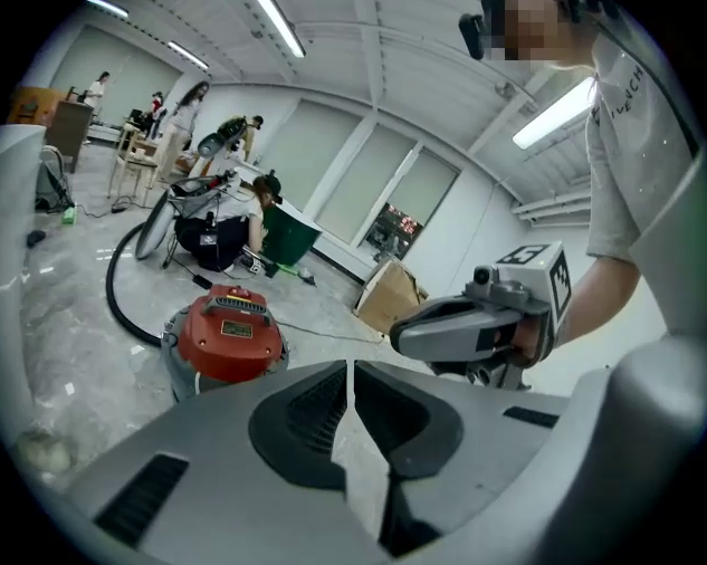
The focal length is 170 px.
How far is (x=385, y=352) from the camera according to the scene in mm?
1385

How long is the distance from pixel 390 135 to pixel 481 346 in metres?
3.45

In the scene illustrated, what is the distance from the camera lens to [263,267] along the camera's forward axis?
139.3 centimetres

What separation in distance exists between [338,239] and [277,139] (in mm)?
2511

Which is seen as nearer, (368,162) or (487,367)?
(487,367)

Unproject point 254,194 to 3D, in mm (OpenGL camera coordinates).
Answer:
(-651, 576, -935)

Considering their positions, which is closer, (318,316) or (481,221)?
(318,316)

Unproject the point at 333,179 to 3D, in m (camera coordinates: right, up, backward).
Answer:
(-0.330, 1.712, -2.515)

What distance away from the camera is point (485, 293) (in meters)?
0.14

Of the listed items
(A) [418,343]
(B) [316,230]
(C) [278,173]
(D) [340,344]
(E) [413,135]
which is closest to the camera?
(A) [418,343]

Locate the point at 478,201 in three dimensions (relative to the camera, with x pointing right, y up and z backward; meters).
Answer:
(2.031, 1.308, -2.211)

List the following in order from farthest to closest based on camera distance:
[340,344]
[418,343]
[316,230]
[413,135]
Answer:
[413,135], [316,230], [340,344], [418,343]

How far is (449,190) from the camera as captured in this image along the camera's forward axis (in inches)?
90.53

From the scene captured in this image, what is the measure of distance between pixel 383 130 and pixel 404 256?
7.500ft

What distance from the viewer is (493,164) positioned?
70.86 inches

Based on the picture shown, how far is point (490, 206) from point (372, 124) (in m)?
2.42

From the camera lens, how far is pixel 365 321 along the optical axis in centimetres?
163.2

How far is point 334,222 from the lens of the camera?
2.77m

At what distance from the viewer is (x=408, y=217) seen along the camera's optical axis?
8.457ft

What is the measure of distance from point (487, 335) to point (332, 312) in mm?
1419

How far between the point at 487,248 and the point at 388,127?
2.65m

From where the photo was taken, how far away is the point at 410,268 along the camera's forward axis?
102.63 inches

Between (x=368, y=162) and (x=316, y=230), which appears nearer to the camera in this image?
(x=316, y=230)
